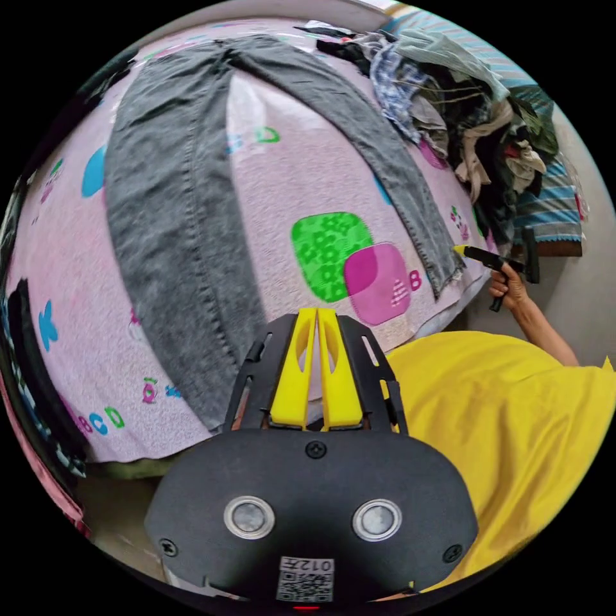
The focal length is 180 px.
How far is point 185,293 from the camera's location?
173 millimetres

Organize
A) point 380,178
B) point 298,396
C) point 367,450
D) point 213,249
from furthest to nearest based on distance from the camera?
point 380,178 → point 213,249 → point 298,396 → point 367,450

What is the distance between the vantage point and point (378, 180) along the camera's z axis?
250 mm

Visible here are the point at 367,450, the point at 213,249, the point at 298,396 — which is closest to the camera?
the point at 367,450

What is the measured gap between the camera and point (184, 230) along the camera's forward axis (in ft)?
0.533

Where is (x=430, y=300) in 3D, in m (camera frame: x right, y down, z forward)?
(0.245, -0.026, 0.316)

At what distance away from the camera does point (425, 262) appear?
0.299m

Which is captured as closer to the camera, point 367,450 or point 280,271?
point 367,450

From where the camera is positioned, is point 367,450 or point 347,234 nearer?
point 367,450

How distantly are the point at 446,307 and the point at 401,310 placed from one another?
166mm

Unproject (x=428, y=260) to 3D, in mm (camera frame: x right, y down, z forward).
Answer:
(236, -105, 302)

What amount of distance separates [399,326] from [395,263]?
106mm

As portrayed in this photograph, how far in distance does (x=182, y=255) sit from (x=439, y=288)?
1.454 ft

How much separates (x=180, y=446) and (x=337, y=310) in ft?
1.009

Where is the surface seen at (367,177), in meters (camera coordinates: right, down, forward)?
(0.098, -0.229, 0.243)

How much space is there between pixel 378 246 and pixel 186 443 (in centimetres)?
41.5

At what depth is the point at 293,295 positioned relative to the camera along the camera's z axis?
0.208 meters

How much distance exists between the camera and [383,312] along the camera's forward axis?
269 millimetres

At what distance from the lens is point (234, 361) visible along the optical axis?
0.656ft

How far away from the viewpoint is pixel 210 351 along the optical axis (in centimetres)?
19.0

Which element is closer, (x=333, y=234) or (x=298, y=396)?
(x=298, y=396)

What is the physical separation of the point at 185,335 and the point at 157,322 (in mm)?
38

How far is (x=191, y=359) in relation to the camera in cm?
18.2
